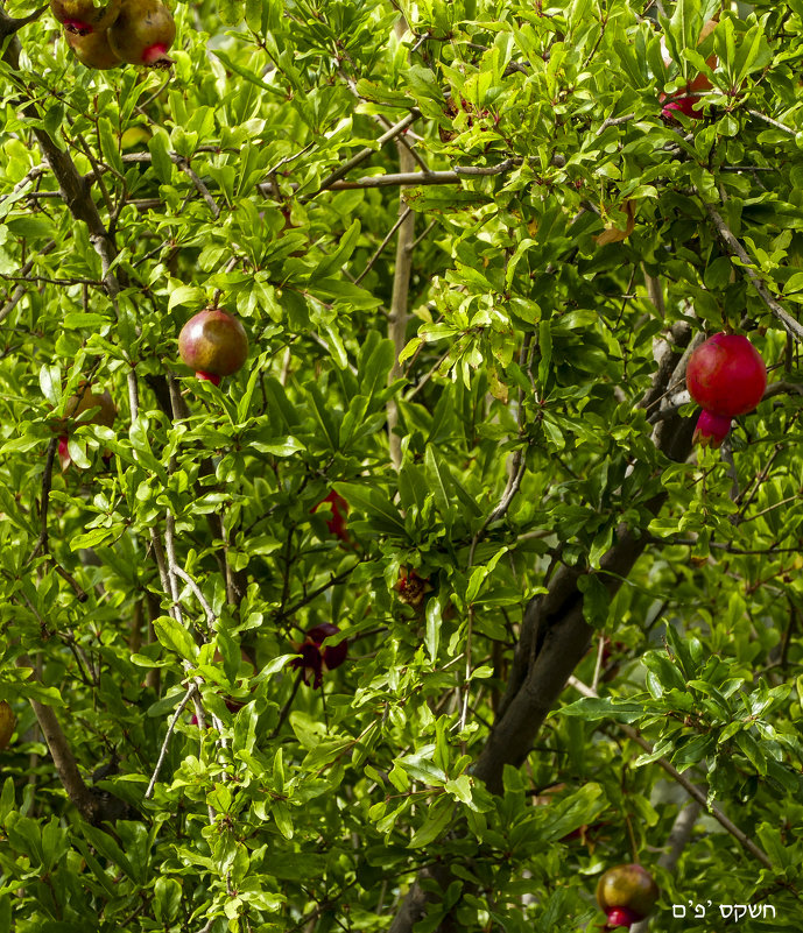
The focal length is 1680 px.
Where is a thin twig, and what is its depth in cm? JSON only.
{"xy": [167, 739], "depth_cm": 117.8}
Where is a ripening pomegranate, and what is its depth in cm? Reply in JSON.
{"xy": [724, 383], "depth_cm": 125.3}
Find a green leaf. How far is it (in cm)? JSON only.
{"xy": [604, 709], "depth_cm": 124.0}
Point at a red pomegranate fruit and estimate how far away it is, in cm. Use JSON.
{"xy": [692, 86], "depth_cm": 130.9}
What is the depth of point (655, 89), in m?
1.241
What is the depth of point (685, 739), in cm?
121.3
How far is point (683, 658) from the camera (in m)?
1.242
